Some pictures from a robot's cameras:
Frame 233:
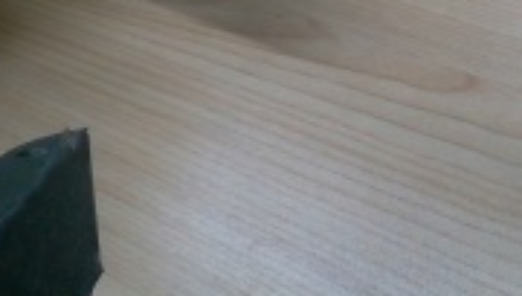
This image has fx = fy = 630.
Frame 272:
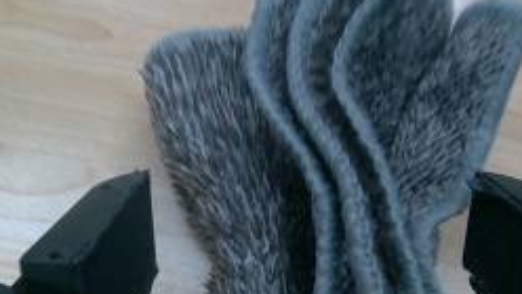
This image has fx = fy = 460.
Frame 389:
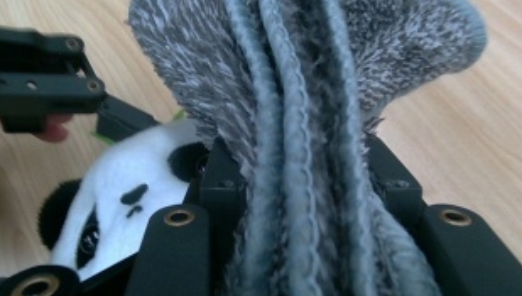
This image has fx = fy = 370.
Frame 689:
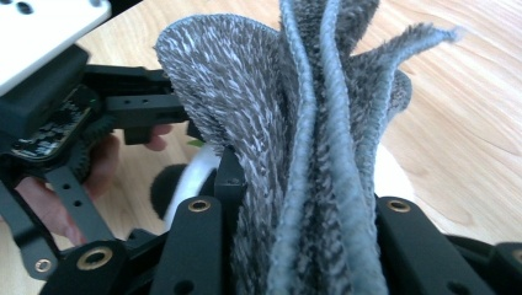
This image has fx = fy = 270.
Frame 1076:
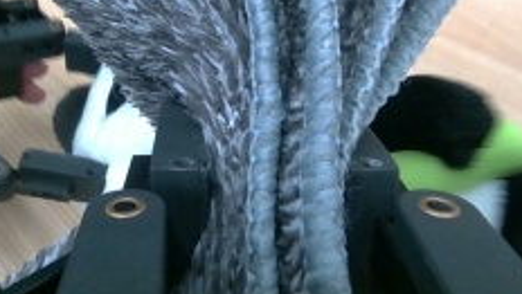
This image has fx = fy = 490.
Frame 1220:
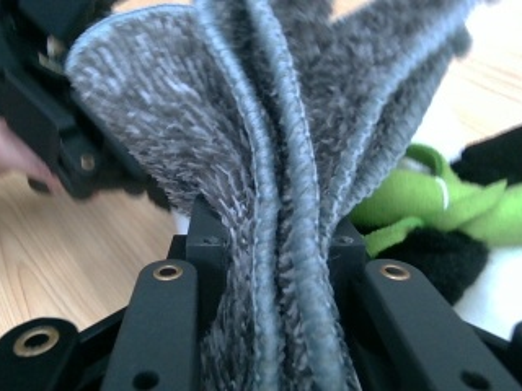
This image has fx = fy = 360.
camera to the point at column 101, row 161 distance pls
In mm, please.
117
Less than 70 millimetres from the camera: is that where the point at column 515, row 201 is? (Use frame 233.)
no
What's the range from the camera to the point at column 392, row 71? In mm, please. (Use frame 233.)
182
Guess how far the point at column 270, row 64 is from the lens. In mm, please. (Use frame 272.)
102
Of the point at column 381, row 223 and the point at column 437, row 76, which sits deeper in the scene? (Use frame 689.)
point at column 437, row 76
